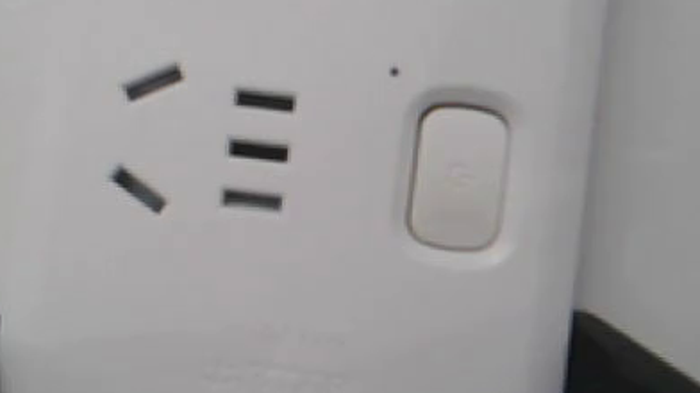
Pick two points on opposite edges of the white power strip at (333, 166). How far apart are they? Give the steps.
True size: about 7.1 cm
Endpoints: (37, 133), (582, 195)
Apparent size = sqrt((582 - 37)^2 + (195 - 133)^2) = 549 px
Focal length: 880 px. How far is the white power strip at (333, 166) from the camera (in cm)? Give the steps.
Depth = focal length * true size / apparent size = 880 * 7.1 / 549 = 11.4 cm
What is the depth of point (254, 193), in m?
0.112
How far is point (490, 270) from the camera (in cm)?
11.0
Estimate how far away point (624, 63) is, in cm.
14.3
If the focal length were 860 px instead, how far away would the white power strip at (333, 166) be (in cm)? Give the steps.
Depth = focal length * true size / apparent size = 860 * 7.1 / 549 = 11.1 cm
